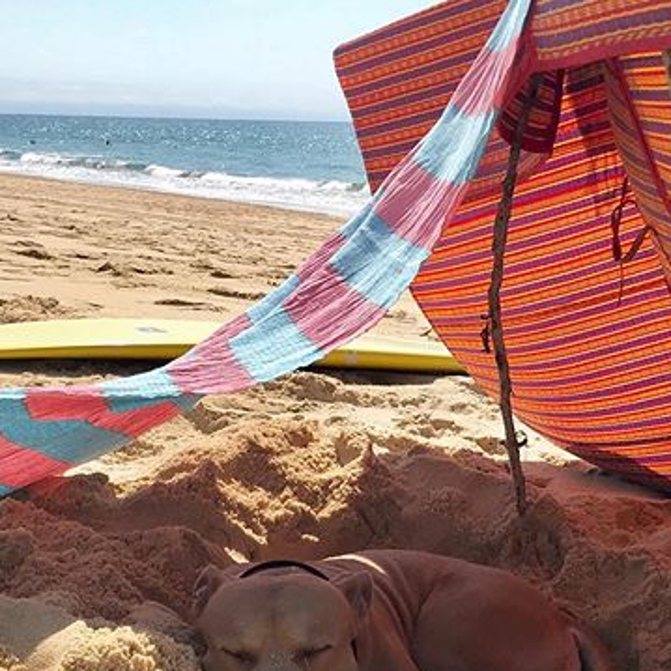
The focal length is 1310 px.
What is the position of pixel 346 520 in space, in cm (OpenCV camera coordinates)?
(4, 64, 453)

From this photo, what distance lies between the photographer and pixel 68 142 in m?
60.8

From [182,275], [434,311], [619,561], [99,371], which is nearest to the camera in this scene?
[619,561]

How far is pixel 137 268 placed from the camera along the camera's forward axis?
1141 centimetres

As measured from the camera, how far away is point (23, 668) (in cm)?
273

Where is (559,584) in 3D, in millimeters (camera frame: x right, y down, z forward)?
(704, 781, 4105)

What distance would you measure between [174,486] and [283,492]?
44 cm

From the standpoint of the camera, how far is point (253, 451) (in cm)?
465

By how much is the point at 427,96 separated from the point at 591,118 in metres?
0.61

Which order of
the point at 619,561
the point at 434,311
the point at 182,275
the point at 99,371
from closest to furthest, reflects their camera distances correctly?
the point at 619,561 < the point at 434,311 < the point at 99,371 < the point at 182,275

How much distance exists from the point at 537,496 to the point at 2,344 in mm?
2968

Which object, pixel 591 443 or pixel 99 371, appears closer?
pixel 591 443

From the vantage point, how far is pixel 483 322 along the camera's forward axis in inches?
186

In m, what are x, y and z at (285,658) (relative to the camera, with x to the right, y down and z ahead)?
(-0.12, 0.75, 3.00)

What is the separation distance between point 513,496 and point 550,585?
1.72 ft

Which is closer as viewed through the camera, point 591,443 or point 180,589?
point 180,589

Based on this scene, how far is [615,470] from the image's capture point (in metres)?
5.18

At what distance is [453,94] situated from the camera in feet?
12.6

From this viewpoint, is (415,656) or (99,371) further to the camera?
(99,371)

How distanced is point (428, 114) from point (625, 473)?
5.65 ft

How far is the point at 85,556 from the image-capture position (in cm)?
356

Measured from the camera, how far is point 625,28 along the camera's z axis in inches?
113

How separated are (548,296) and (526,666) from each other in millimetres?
1560
